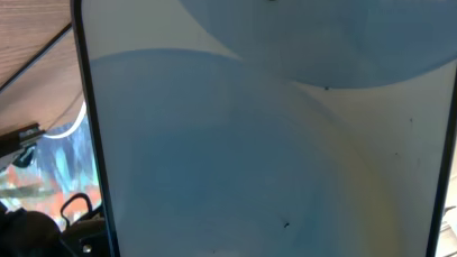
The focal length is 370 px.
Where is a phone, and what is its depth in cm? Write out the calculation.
Pixel: (274, 69)
Opposite edges: (98, 162), (449, 162)
Size in pixels = 449 − 98 = 351 px
Physical size ≈ 7.3 cm
Depth = focal length × physical size / size in pixels = 370 × 7.3 / 351 = 7.7 cm
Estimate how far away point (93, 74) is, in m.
0.07
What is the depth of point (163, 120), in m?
0.07
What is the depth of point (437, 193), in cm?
7.8
